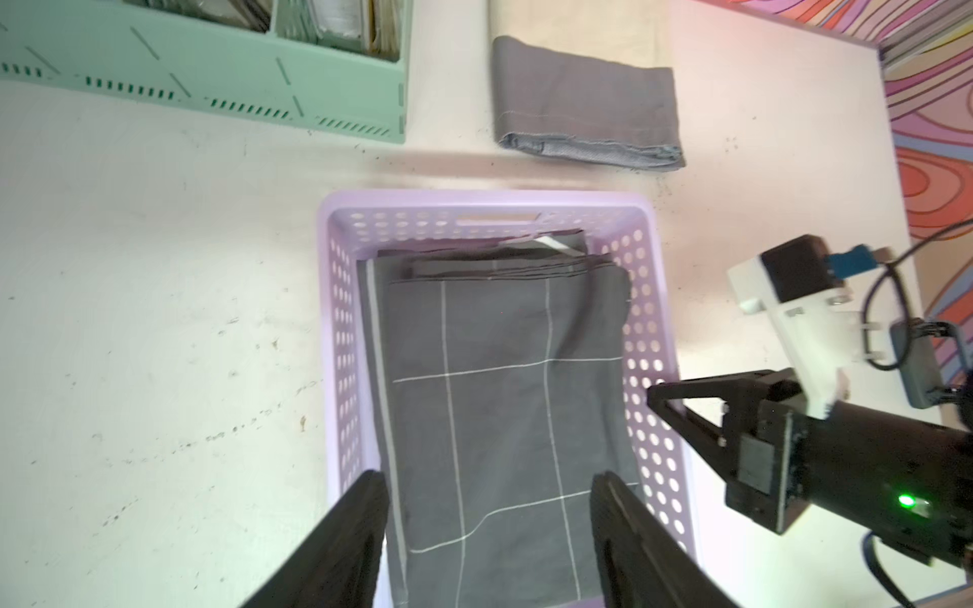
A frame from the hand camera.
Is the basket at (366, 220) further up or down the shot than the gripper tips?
Up
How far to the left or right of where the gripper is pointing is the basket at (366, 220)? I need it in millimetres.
Left 89 mm
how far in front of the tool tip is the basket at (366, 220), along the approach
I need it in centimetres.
18.8 cm
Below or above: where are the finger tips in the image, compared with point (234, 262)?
Below
